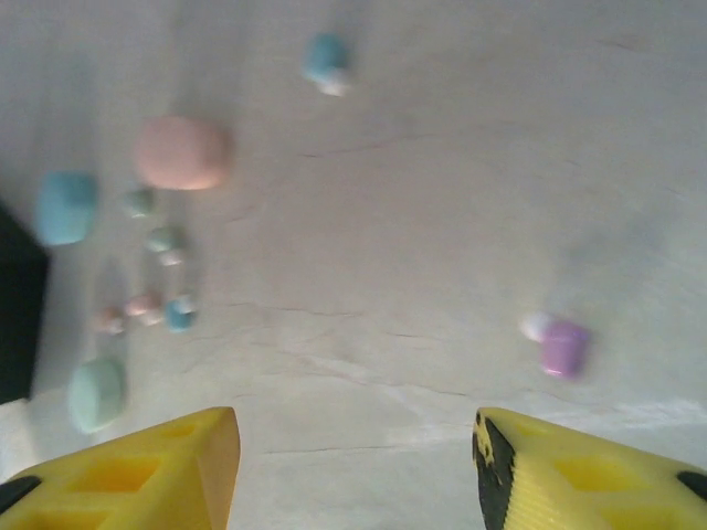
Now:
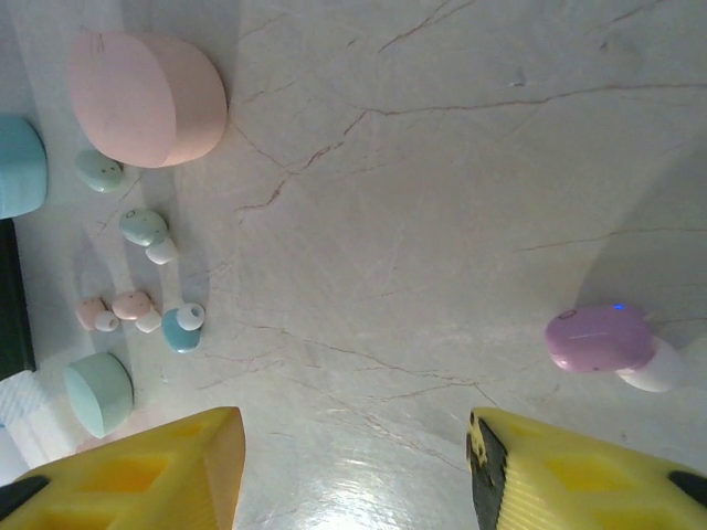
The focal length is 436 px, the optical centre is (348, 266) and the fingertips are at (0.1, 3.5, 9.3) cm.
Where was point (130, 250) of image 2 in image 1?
[147, 260]
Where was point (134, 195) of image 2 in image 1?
[159, 219]
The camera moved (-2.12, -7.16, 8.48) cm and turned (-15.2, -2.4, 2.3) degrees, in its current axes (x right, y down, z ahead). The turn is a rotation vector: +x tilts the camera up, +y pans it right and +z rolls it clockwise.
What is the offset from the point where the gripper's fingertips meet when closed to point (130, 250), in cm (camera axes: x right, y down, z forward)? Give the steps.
In image 1: (147, 260)
Lens distortion: small
With the camera's turn undone = (147, 260) rotated by (15.2, 2.4, -2.3) degrees = (159, 150)
Disparity in y = 150 - 250 = -100 px
Pixels from centre = 150 - 266 = -116 px
Depth = (focal length · move down - pixels from centre · move ahead) / disparity = (436 · (-7.16) - (-116) · 8.48) / (-100) = (-3121.76 - (-983.68)) / (-100) = -2138.08 / (-100) = 21.4 cm
Right of the camera = (x - centre x) · depth / focal length = (130 - 348) · 21.4 / 436 = -10.7 cm
Down from the camera = (y - centre y) · depth / focal length = (250 - 266) · 21.4 / 436 = -0.8 cm
From the fingertips = (right, down, depth) - fingertips = (-10.7, -0.8, 21.4) - (0.1, 3.5, 9.3) = (-10.8, -4.3, 12.1) cm
Between the fingers? no
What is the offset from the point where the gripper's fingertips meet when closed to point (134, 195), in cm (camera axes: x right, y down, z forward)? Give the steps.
In image 1: (159, 219)
Lens distortion: small
With the camera's turn undone = (159, 219) rotated by (15.2, 2.4, -2.3) degrees = (165, 105)
Disparity in y = 105 - 195 = -90 px
Pixels from centre = 105 - 266 = -161 px
Depth = (focal length · move down - pixels from centre · move ahead) / disparity = (436 · (-7.16) - (-161) · 8.48) / (-90) = (-3121.76 - (-1365.28)) / (-90) = -1756.48 / (-90) = 19.5 cm
Right of the camera = (x - centre x) · depth / focal length = (134 - 348) · 19.5 / 436 = -9.6 cm
Down from the camera = (y - centre y) · depth / focal length = (195 - 266) · 19.5 / 436 = -3.2 cm
From the fingertips = (right, down, depth) - fingertips = (-9.6, -3.2, 19.5) - (0.1, 3.5, 9.3) = (-9.7, -6.7, 10.2) cm
Between the fingers? no
